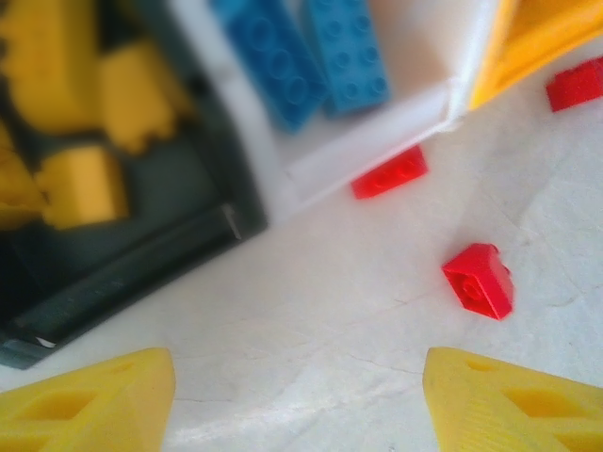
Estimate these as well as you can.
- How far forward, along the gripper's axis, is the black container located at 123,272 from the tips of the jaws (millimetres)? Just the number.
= 58
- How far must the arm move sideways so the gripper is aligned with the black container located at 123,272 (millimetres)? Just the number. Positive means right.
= -71
